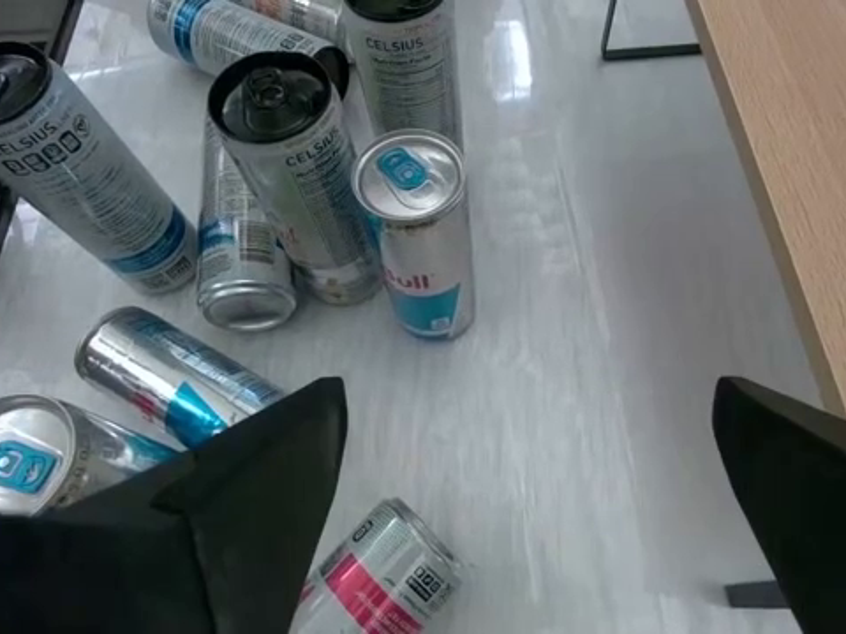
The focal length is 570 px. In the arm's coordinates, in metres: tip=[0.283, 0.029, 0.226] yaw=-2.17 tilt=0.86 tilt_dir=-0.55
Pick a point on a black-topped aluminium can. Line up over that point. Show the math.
Black-topped aluminium can: at (275, 111)
Where the gripper would land: (522, 549)
Gap right in the image ≈ -0.104 m
Gap up in the image ≈ 0.159 m
Image right, in the arm's axes = (cos(yaw), sin(yaw)) = (cos(-2.17), sin(-2.17)) = (-0.564, -0.826)
Image up, in the arm's axes = (-sin(yaw), cos(yaw)) = (0.826, -0.564)
Move = gap right * image right + gap up * image up = -0.104 * (-0.564, -0.826) + 0.159 * (0.826, -0.564) = (0.190, -0.004) m
Target = tip + move = (0.283, 0.029) + (0.190, -0.004) = (0.473, 0.025) m
Distance to move = sqrt(0.190^2 + (-0.004)^2) = 0.190 m
Lined up before the move (within 0.02 m)? 0.190 >= 0.02, so no
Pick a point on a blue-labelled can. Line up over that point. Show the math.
Blue-labelled can: at (141, 360)
Where the gripper would land: (522, 549)
Gap right in the image ≈ -0.206 m
Gap up in the image ≈ 0.088 m
Image right, in the arm's axes = (cos(yaw), sin(yaw)) = (cos(-2.17), sin(-2.17)) = (-0.564, -0.826)
Image up, in the arm's axes = (-sin(yaw), cos(yaw)) = (0.826, -0.564)
Move = gap right * image right + gap up * image up = -0.206 * (-0.564, -0.826) + 0.088 * (0.826, -0.564) = (0.189, 0.121) m
Target = tip + move = (0.283, 0.029) + (0.189, 0.121) = (0.472, 0.150) m
Distance to move = sqrt(0.189^2 + 0.121^2) = 0.224 m
Lined up before the move (within 0.02 m)? 0.224 >= 0.02, so no
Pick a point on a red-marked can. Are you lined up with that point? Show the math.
Red-marked can: at (385, 582)
Where the gripper would land: (522, 549)
Gap right in the image ≈ -0.061 m
Gap up in the image ≈ -0.020 m
Image right, in the arm's axes = (cos(yaw), sin(yaw)) = (cos(-2.17), sin(-2.17)) = (-0.564, -0.826)
Image up, in the arm's axes = (-sin(yaw), cos(yaw)) = (0.826, -0.564)
Move = gap right * image right + gap up * image up = -0.061 * (-0.564, -0.826) + (-0.020) * (0.826, -0.564) = (0.018, 0.062) m
Target = tip + move = (0.283, 0.029) + (0.018, 0.062) = (0.301, 0.091) m
Distance to move = sqrt(0.018^2 + 0.062^2) = 0.065 m
Lined up (within 0.02 m)? 0.065 >= 0.02, so no
